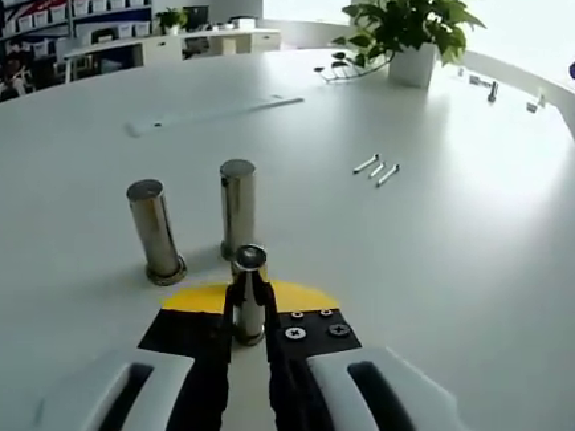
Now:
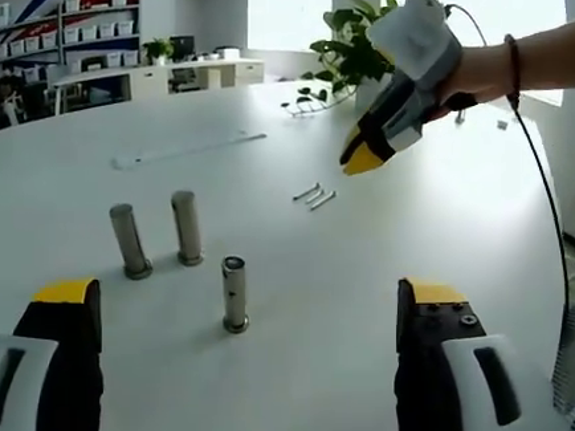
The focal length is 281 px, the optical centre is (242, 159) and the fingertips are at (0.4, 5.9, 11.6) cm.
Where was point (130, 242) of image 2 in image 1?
[158, 233]
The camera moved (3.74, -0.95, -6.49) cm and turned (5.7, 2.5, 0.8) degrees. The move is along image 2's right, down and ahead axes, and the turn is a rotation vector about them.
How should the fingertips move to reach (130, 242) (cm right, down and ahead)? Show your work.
Same point in image 1: (158, 233)
Lens distortion: too large to triangulate
Depth by eye ≈ 19.9 cm
Right of the camera ≈ -8.7 cm
Down from the camera ≈ 6.4 cm
Offset = (right, down, depth) - fingertips = (-8.7, 6.4, 19.9) - (0.4, 5.9, 11.6) = (-9.1, 0.5, 8.3) cm
Between the fingers? no
